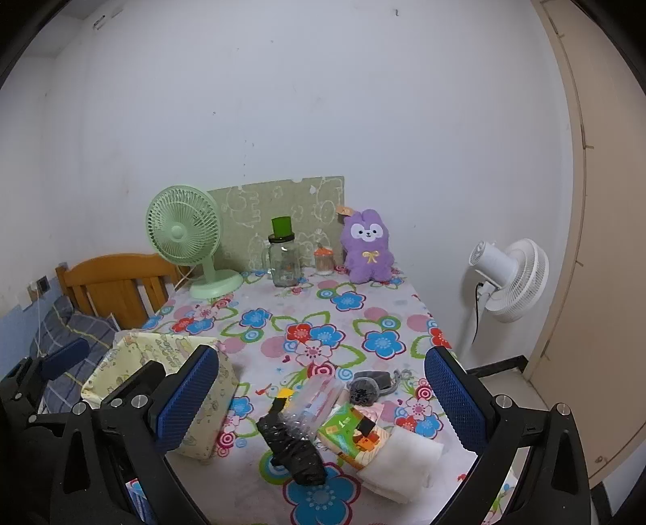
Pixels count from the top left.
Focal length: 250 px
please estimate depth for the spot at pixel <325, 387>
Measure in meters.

0.305 m

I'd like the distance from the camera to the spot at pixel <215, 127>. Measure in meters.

0.625 m

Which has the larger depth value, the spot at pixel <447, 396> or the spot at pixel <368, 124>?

The spot at pixel <368, 124>

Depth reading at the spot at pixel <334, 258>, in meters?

0.804 m

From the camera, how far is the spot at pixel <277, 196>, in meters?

0.726 m

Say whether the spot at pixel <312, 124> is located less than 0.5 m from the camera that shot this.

No

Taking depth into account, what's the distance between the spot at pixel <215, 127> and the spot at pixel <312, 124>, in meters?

0.304 m

